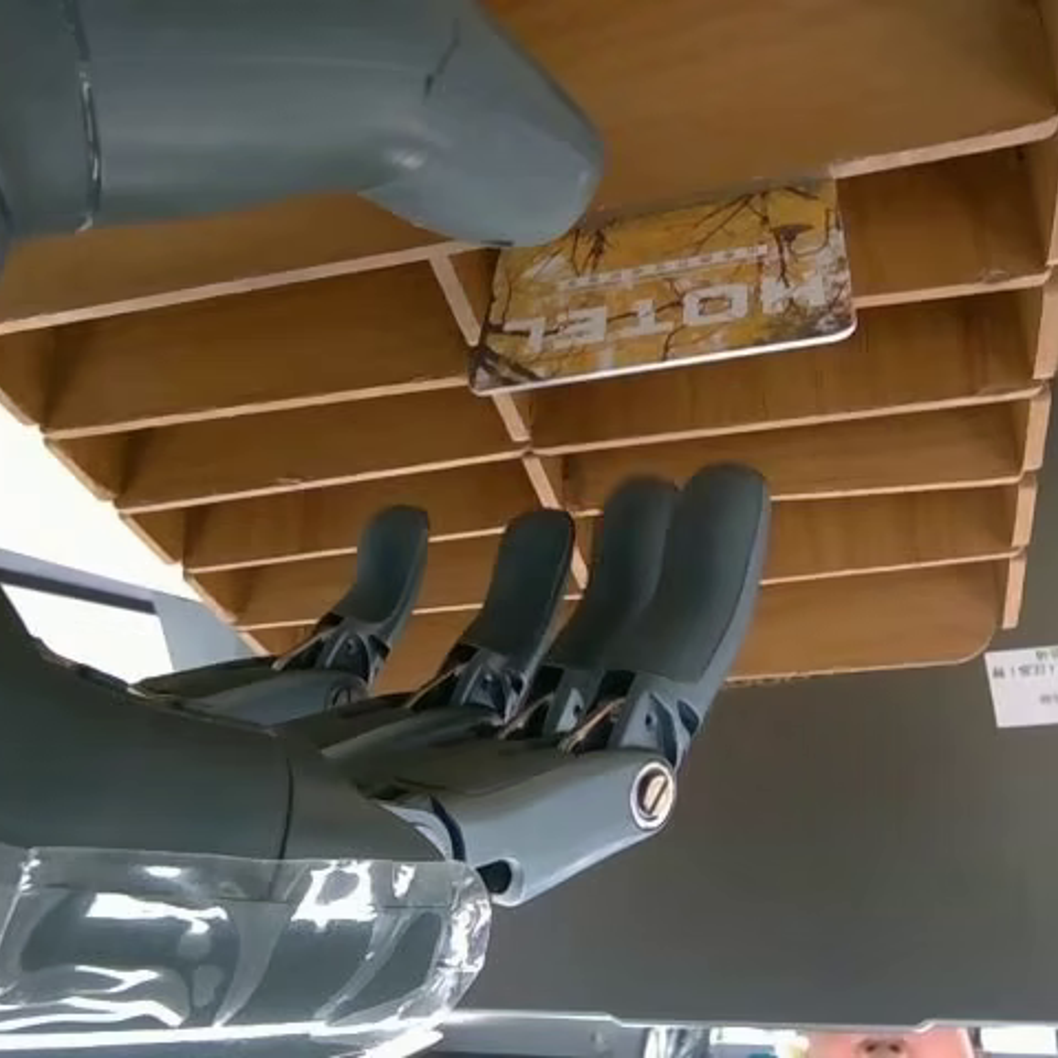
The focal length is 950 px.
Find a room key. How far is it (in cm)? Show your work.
Location: (671, 289)
Edges: (485, 314), (847, 257)
Size in the image = √((847 − 485)² + (314 − 257)²) = 366 px
True size ≈ 5.1 cm
Distance = focal length × true size / size in the image = 950 × 5.1 / 366 = 13.2 cm
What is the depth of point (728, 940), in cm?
29.6
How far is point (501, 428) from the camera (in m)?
0.19
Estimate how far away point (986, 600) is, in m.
0.22
